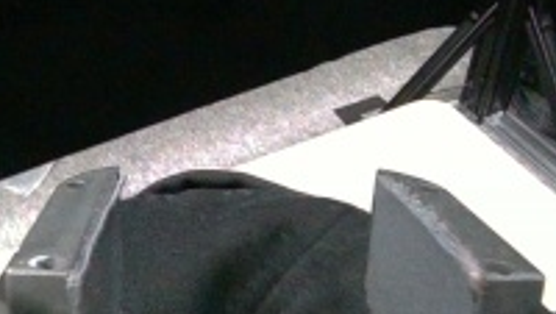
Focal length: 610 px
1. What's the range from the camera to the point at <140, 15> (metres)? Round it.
1.07 metres
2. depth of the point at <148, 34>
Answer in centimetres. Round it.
111 centimetres
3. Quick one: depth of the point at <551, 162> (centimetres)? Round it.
145 centimetres
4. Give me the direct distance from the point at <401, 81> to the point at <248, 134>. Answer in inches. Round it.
15 inches
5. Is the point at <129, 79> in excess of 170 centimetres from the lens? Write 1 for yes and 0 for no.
0
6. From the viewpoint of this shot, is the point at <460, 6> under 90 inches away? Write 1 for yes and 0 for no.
1
